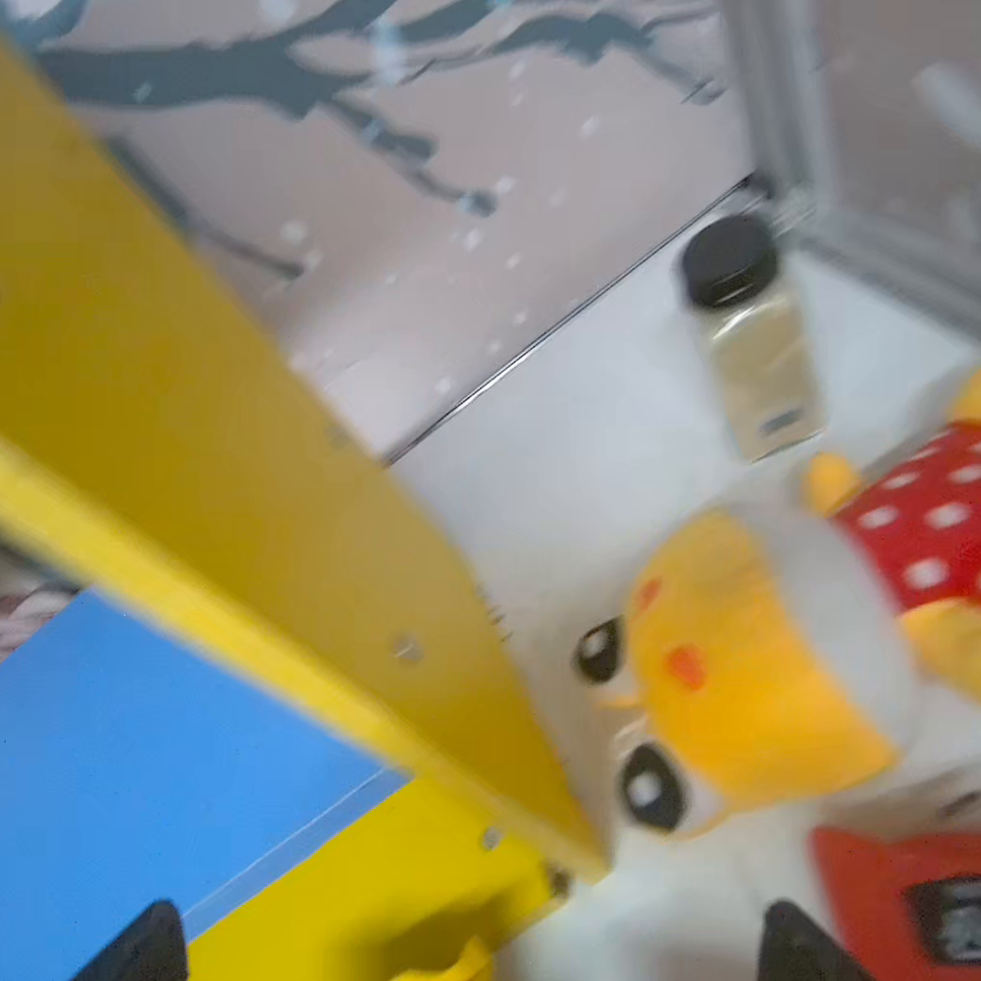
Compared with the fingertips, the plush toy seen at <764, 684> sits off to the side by 93mm to the right.
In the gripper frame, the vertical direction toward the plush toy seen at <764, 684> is down.
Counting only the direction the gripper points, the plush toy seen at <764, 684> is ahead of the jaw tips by 102mm.
